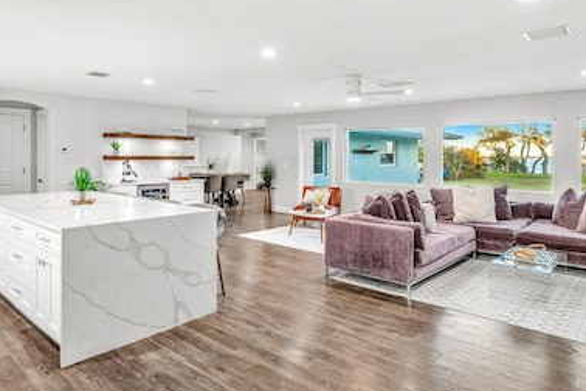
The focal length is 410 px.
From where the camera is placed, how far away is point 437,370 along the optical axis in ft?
9.15

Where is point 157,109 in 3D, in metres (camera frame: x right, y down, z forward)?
(-2.75, -1.78, 8.27)

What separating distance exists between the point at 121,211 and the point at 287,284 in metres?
1.90

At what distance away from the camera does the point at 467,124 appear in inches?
274

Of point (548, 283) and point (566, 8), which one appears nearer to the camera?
point (566, 8)

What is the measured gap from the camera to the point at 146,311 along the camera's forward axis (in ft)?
10.6

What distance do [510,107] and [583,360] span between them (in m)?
4.58

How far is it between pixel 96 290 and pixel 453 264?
162 inches

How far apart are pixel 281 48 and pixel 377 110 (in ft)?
15.4

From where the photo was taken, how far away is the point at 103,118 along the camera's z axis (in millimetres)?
7413

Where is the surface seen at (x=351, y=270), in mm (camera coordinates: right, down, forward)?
(657, 818, 4695)

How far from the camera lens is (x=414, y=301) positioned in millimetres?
4036

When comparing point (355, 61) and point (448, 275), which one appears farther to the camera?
point (448, 275)

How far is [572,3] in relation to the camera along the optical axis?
2.51m

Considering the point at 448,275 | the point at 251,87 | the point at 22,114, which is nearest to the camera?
the point at 448,275

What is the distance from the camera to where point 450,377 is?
2.70 metres

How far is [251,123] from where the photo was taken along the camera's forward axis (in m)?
12.3

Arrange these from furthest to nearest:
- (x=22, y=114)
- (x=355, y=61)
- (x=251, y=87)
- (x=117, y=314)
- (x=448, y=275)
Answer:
(x=22, y=114) → (x=251, y=87) → (x=448, y=275) → (x=355, y=61) → (x=117, y=314)

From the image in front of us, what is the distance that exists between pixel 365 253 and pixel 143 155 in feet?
17.2

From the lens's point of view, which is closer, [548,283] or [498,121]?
[548,283]

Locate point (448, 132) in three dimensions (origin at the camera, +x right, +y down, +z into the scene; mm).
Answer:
(2777, -1143, 7216)

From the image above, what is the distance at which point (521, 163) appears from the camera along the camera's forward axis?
6.54 m

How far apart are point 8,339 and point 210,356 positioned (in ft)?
5.16
